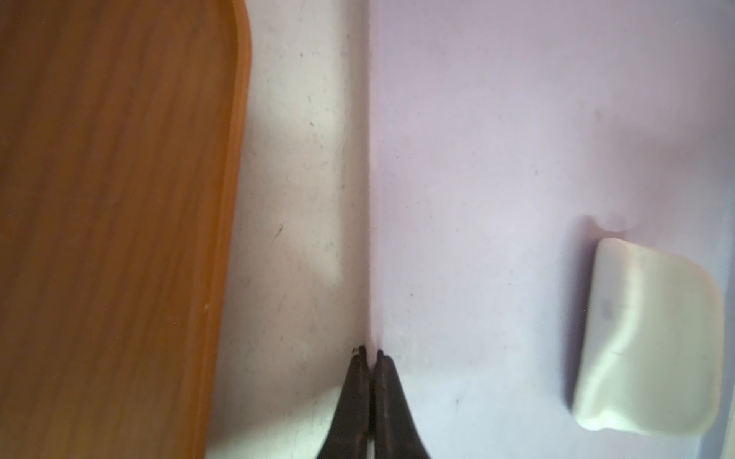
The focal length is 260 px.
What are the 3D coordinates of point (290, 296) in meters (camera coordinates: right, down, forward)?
(-0.027, 0.023, 0.089)

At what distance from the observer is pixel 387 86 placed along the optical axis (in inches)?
3.49

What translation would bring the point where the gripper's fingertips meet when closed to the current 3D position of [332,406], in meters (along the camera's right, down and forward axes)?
(-0.014, 0.014, 0.003)

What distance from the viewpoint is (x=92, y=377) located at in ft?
0.23

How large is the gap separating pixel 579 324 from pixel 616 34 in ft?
0.42

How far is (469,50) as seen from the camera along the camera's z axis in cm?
9.5

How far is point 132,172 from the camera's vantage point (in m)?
0.07

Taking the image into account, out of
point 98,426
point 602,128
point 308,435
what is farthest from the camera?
point 602,128

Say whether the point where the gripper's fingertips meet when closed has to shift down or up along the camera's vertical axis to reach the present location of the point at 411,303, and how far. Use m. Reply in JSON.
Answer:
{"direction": "up", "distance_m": 0.022}

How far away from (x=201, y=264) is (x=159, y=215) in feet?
0.06

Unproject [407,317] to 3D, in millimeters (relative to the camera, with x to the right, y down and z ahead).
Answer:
(16, 34, 102)

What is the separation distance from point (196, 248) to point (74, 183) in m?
0.03

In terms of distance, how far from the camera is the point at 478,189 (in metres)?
0.10

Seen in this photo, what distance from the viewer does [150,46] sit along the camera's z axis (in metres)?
0.07

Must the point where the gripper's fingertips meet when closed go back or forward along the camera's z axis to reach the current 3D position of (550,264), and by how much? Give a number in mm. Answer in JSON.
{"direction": "forward", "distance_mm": 20}

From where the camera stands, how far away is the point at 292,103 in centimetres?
8.1

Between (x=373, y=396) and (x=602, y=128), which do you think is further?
(x=602, y=128)

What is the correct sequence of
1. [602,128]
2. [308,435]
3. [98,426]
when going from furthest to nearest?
1. [602,128]
2. [308,435]
3. [98,426]

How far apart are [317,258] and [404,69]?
0.07m

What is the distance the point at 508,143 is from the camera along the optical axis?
0.10m

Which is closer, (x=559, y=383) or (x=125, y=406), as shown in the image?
(x=125, y=406)

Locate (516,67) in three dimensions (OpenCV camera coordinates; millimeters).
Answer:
(59, -59, 102)

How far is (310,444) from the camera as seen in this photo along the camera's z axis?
0.10 metres

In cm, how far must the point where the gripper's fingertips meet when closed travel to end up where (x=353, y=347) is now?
1.0

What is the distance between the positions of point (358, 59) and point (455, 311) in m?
0.10

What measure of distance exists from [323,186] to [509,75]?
8.4 cm

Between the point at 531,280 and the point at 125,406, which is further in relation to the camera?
the point at 531,280
